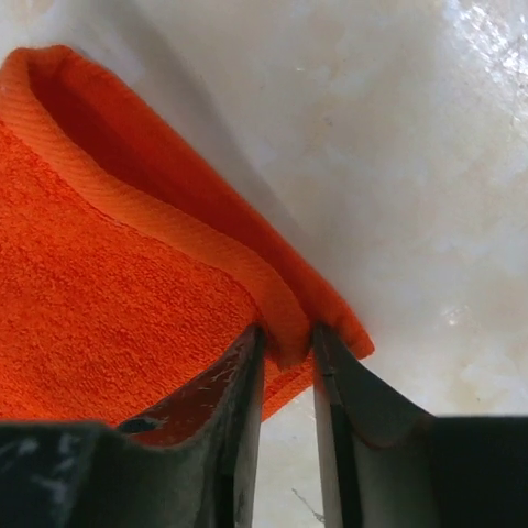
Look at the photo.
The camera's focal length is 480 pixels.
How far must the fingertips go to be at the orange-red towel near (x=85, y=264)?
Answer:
Roughly 68 mm.
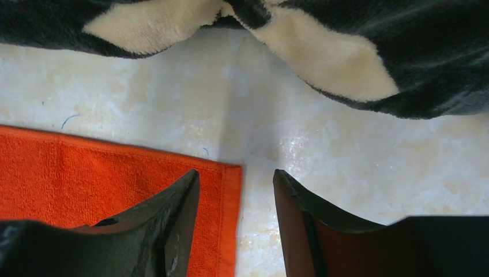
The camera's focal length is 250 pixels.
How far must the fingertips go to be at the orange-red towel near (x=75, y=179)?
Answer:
Roughly 138 mm.
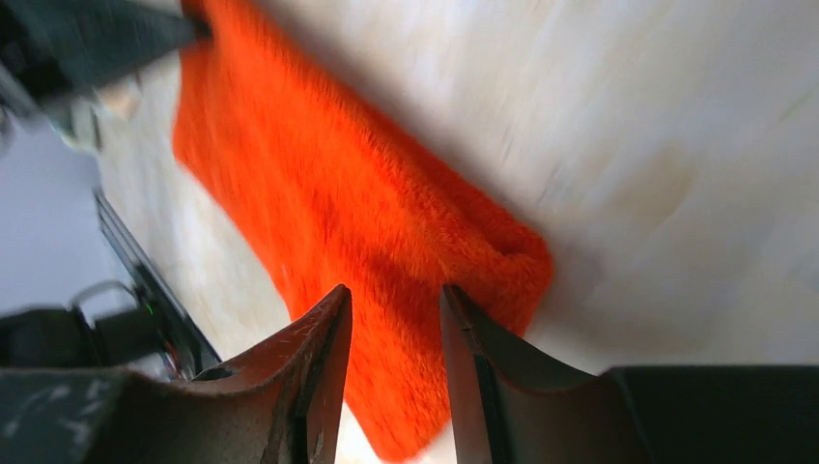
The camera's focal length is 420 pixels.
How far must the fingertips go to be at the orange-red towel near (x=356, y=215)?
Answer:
Roughly 40 mm.
